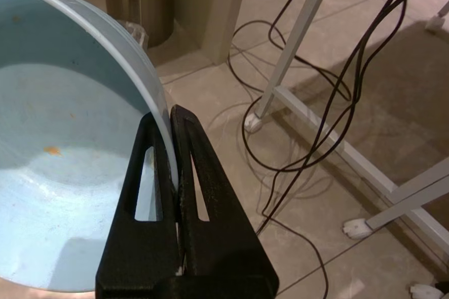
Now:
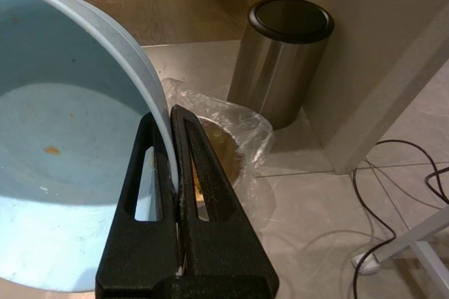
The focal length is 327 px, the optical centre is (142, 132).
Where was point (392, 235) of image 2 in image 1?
[263, 93]
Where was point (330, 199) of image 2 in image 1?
[216, 86]
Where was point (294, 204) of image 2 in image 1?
[189, 99]
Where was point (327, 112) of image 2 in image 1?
[194, 15]
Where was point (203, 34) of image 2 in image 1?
out of view
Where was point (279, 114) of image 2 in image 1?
[158, 31]
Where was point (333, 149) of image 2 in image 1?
[207, 45]
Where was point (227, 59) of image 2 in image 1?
out of view
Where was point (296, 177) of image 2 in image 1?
[185, 78]
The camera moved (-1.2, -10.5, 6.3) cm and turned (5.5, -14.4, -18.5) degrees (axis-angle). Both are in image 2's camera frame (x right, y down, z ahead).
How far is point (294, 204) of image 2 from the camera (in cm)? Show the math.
In image 1: (189, 99)
Lens distortion: small
Without the rotation = (189, 99) rotated by (-5.5, 14.4, 18.5) degrees = (280, 160)
Parallax in y = 160 - 204 = -44 px
Pixels from centre = 160 - 132 = 28 px
Depth = (focal length * move down - pixels from centre * move ahead) / parallax = (327 * (-10.5) - 28 * 6.3) / (-44) = (-3433.5 - 176.4) / (-44) = -3609.9 / (-44) = 82.0 cm
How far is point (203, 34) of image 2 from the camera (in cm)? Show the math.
In image 1: out of view, so can't triangulate
Depth: about 130.9 cm
